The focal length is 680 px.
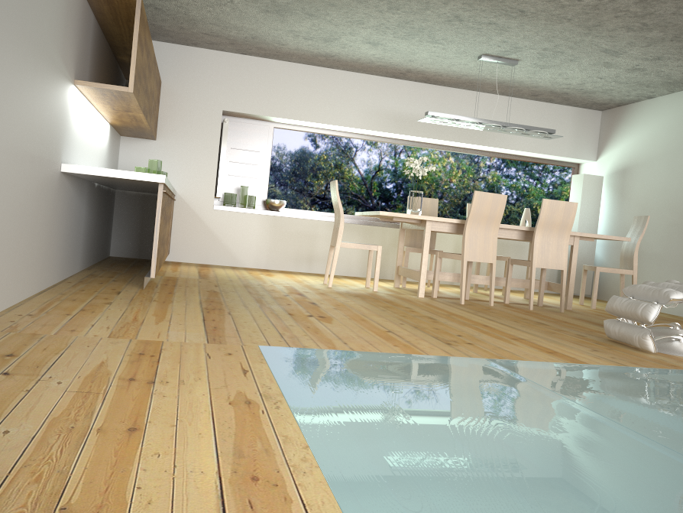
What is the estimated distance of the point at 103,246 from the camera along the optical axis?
6.99m

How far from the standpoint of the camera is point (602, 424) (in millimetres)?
2228

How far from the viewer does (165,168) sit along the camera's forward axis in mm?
7707

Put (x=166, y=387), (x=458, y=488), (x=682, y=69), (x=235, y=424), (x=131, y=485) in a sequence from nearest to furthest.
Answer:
(x=131, y=485), (x=458, y=488), (x=235, y=424), (x=166, y=387), (x=682, y=69)

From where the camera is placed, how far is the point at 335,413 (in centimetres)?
205

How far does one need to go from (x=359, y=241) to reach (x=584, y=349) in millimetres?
4537

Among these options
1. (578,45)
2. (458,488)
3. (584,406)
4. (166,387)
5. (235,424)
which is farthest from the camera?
(578,45)

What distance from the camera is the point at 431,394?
243 centimetres

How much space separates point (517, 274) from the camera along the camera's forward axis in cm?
872

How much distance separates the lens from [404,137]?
846cm

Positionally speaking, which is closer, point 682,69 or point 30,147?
point 30,147

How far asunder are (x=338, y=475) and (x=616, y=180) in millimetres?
7829

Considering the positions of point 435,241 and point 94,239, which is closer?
point 94,239

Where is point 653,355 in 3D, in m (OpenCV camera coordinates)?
(1.84, 0.58, 3.96)

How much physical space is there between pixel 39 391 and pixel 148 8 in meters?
5.29

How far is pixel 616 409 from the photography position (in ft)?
8.11

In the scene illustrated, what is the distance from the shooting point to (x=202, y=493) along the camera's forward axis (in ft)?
4.50

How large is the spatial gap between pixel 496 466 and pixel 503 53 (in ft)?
18.6

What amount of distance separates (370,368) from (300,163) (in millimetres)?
5947

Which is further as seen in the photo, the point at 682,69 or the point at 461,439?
the point at 682,69

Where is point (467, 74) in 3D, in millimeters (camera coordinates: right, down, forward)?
(1428, -2066, 7645)

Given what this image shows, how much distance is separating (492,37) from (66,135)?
3.83 metres

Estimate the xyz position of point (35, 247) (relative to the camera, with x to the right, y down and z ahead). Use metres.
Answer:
(-1.75, -0.05, 3.90)
